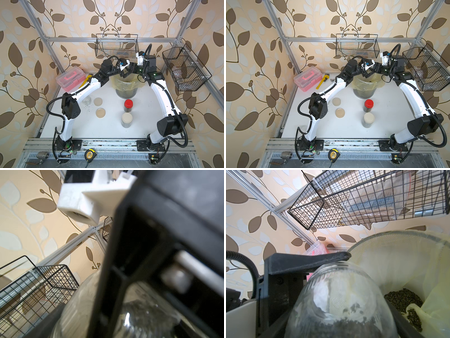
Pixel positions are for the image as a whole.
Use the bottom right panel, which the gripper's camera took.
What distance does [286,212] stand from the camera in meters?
0.681

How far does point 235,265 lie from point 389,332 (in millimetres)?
828

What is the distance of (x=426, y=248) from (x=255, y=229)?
33.85 inches

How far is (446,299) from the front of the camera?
0.155 m

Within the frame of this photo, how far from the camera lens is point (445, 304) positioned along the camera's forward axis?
156mm

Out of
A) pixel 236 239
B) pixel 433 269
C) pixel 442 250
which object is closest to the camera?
pixel 442 250

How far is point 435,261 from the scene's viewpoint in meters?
0.174

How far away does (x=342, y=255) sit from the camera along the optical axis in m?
0.098

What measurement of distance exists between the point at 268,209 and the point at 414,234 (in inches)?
33.47

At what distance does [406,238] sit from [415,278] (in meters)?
0.142

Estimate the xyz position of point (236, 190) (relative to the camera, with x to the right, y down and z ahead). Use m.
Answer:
(-0.593, -0.347, 0.555)

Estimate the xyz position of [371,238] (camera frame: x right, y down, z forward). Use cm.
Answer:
(9.1, -4.0, 24.9)

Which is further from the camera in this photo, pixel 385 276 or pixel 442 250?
pixel 385 276

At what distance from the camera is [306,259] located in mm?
104

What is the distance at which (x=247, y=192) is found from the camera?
0.587m

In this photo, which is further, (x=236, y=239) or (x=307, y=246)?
(x=307, y=246)

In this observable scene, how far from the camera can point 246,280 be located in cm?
62.0

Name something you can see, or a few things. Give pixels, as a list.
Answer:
- open glass jar (341, 293)
